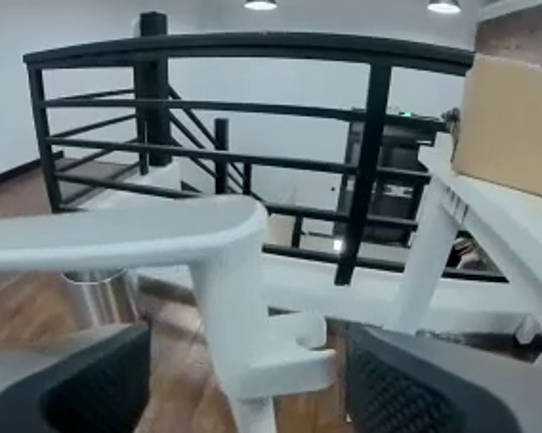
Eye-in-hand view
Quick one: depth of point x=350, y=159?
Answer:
Looks like 20.8 feet.
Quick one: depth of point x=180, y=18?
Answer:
Looks like 13.9 feet.
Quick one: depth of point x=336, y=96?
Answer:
Looks like 18.4 feet.
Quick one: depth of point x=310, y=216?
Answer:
Looks like 3.4 feet.
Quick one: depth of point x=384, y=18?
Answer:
Looks like 15.5 feet.
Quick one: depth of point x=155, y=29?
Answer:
Looks like 5.7 feet.
